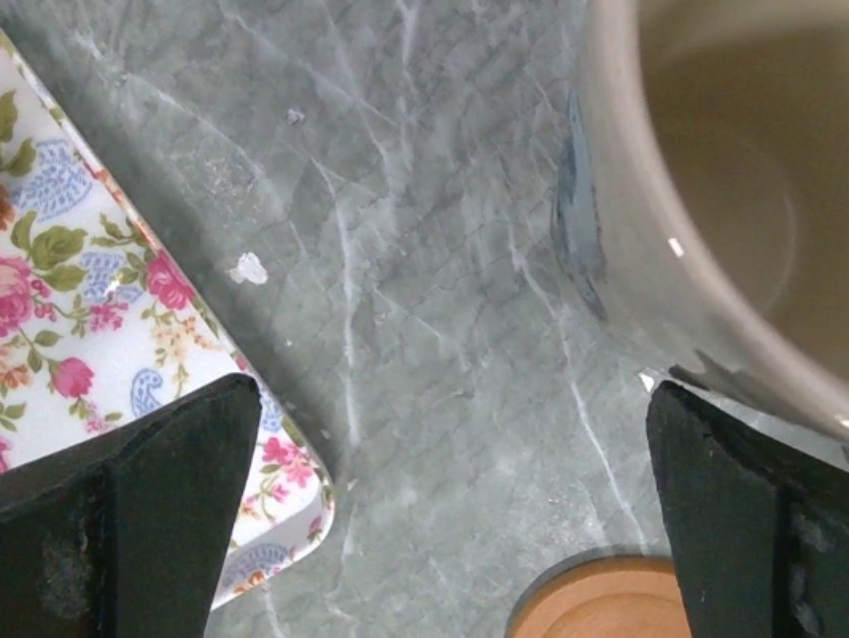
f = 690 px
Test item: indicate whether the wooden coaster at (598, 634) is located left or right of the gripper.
Right
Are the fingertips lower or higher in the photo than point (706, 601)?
Higher
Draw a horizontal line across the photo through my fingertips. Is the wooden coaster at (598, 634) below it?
Yes
